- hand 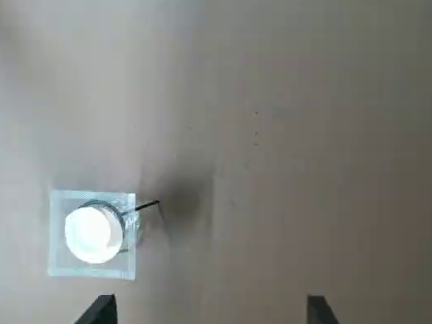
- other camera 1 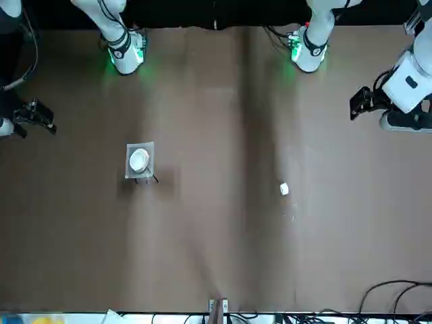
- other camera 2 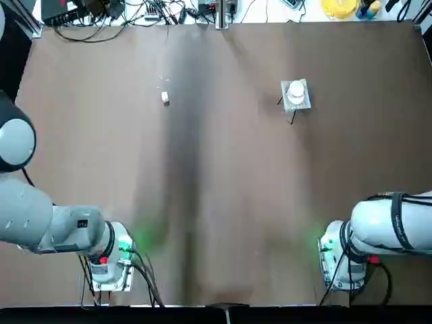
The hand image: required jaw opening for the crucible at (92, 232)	8.0 centimeters
